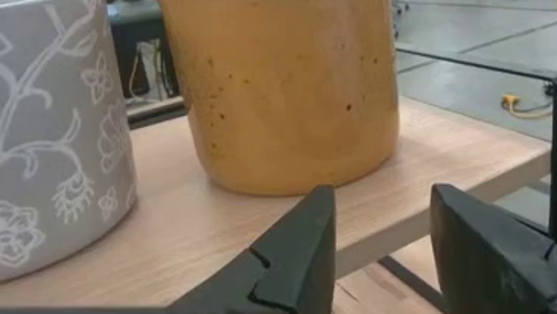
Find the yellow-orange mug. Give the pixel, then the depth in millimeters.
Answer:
[280,69], 187 millimeters

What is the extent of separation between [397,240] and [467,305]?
10.4 cm

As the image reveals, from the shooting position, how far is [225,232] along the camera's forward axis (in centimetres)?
19.3

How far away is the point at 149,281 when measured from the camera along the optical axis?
173mm

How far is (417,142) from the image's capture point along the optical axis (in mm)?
241

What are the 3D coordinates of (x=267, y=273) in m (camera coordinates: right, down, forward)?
(-0.001, 0.015, 0.068)

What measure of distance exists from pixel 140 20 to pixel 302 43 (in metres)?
1.026

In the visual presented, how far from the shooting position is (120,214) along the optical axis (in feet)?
0.687

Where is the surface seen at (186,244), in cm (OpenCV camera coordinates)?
(-3.3, 3.2, 19.0)

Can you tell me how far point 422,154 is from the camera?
0.748 feet

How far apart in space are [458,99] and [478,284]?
11.051 ft

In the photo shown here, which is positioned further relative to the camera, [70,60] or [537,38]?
[537,38]

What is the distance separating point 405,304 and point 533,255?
299 millimetres

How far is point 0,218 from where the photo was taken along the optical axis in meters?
0.173

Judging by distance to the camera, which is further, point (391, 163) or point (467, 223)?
point (391, 163)

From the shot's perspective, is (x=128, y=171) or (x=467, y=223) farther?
(x=128, y=171)

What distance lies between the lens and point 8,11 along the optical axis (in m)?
0.156

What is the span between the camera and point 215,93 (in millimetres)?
201
